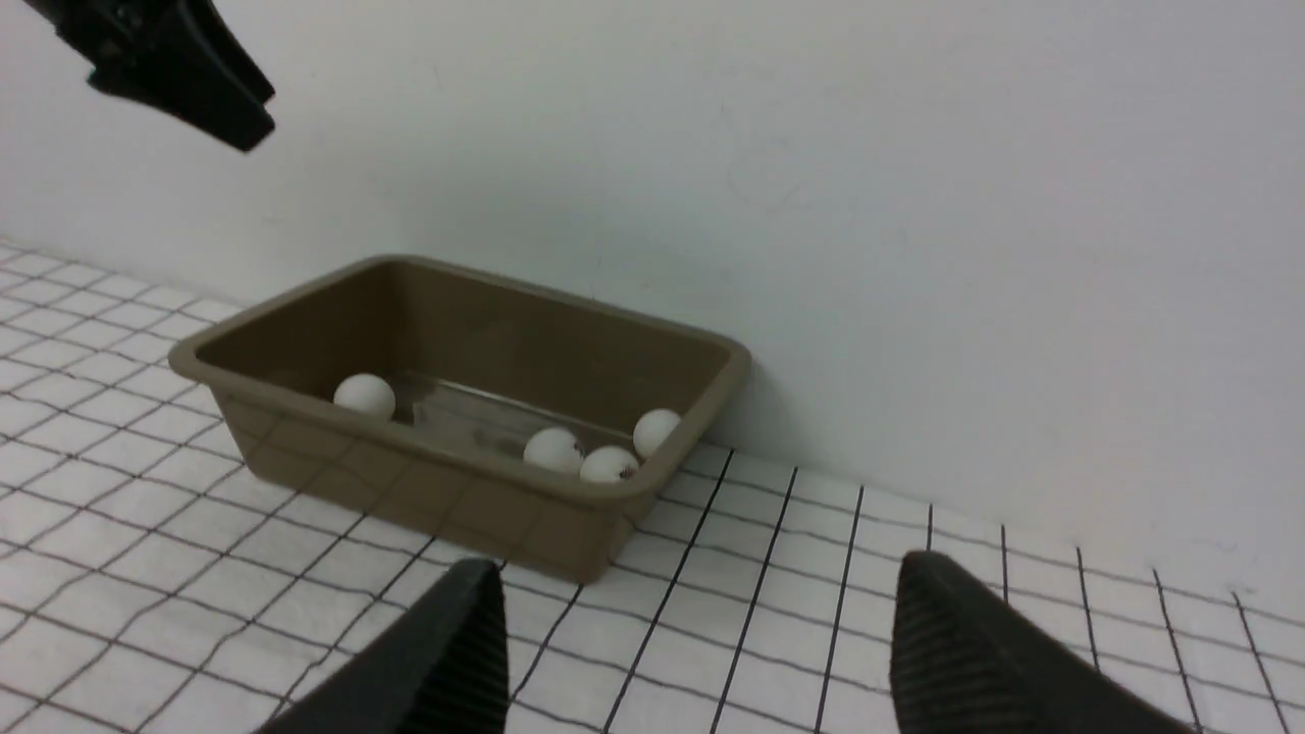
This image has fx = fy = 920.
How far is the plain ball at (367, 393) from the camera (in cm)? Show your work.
True size ≈ 3.8 cm
Opposite edges: (339, 384), (395, 403)
Size in pixels = √((395 - 339)² + (403 - 384)²) = 59 px
Depth = focal length · true size / size in pixels = 920 · 3.8 / 59 = 59.3 cm
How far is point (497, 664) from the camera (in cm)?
10.9
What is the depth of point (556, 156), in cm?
62.9
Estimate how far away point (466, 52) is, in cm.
61.5
